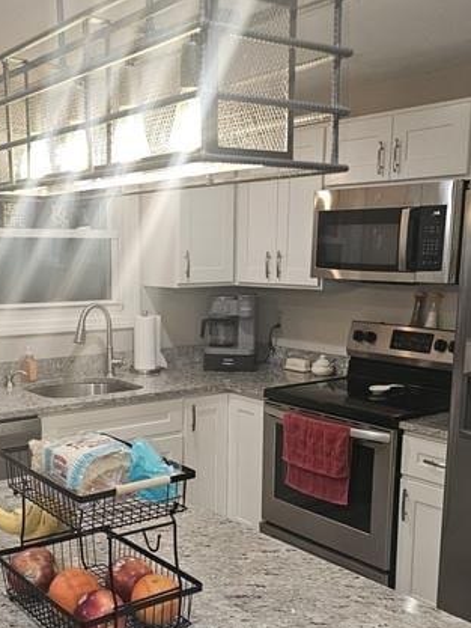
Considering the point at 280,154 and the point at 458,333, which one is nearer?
the point at 280,154

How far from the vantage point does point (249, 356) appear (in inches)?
179

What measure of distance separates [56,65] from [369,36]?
2.00 metres

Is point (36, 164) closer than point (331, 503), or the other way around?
point (36, 164)

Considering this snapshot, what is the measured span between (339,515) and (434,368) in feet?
2.69

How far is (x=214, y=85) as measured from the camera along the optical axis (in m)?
1.24

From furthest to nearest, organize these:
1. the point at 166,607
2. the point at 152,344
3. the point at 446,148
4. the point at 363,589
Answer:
the point at 152,344 > the point at 446,148 > the point at 363,589 > the point at 166,607

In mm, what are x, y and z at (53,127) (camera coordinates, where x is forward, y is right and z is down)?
(1675, -377, -381)

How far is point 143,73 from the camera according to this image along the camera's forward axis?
1.46m

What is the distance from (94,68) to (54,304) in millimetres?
2972

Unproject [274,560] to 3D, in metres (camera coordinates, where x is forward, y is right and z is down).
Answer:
(1.85, 0.09, 0.59)

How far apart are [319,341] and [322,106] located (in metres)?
3.18

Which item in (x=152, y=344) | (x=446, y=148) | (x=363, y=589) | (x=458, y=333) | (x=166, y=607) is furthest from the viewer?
(x=152, y=344)

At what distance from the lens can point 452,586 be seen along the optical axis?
290 centimetres

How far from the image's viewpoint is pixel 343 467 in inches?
135

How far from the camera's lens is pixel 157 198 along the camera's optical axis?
4550 mm

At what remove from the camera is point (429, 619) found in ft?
5.11

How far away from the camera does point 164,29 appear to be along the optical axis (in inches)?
51.2

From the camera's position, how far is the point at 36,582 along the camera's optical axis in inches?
58.1

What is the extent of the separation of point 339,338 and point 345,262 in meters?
0.77

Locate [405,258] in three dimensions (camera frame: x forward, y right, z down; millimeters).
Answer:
(3399, 705, -224)

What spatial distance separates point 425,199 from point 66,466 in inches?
89.4
